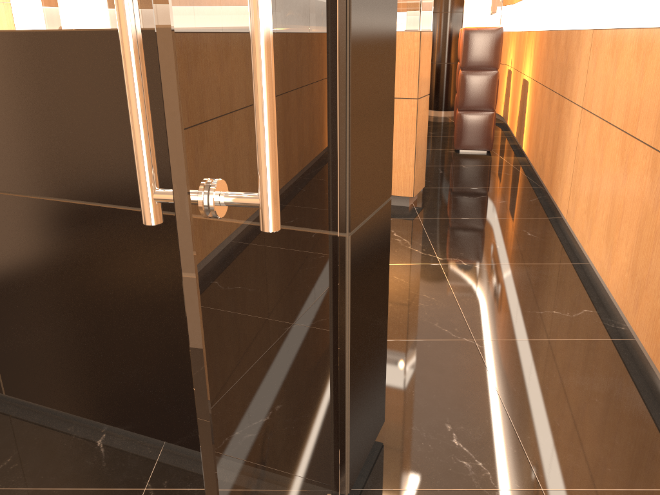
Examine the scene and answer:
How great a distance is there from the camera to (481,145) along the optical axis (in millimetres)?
7199

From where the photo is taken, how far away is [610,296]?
3.28 metres

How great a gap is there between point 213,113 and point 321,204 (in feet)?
2.07

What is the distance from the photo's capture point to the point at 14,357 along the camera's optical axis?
224 cm

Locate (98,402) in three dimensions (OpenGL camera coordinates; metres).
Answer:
(-0.86, -0.58, -2.14)

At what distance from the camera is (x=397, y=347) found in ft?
9.14

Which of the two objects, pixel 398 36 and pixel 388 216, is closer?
pixel 388 216

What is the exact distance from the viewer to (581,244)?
12.5 feet

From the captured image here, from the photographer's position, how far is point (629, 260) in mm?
2833

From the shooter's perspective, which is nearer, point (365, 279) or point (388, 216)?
point (365, 279)

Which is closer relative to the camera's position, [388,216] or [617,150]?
[388,216]

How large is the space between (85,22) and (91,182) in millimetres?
470

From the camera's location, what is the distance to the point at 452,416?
89.7 inches

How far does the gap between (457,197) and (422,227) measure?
99 centimetres

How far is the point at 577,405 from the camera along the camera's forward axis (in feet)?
7.69

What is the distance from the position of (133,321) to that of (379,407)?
0.91 metres

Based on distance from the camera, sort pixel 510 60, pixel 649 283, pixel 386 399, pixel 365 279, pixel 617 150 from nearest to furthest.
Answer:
pixel 365 279, pixel 386 399, pixel 649 283, pixel 617 150, pixel 510 60

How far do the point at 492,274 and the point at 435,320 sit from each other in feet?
2.53

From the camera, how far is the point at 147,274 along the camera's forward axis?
1831 millimetres

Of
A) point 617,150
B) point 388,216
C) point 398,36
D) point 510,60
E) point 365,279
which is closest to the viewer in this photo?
point 365,279

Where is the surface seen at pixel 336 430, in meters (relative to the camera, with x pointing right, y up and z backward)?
(0.02, -0.54, -1.69)

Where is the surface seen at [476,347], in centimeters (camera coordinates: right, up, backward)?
(71, -48, -278)

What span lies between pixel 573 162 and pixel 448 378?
239 centimetres
